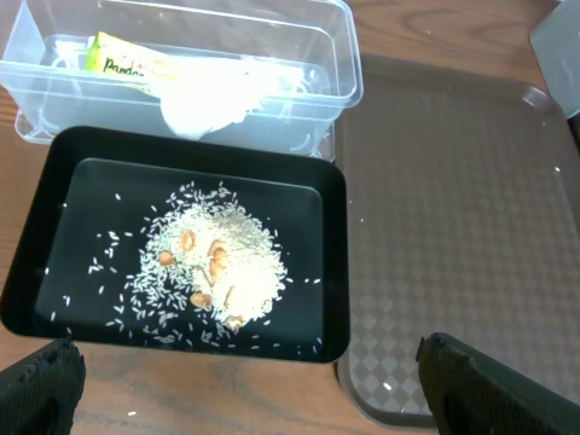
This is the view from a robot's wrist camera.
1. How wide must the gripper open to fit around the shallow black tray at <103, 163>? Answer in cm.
It's about 18.6 cm across.
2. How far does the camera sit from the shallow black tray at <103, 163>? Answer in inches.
15.1 in.
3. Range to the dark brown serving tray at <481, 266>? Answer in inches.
15.6 in, roughly.
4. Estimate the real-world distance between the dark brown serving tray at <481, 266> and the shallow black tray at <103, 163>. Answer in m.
Roughly 0.394 m.
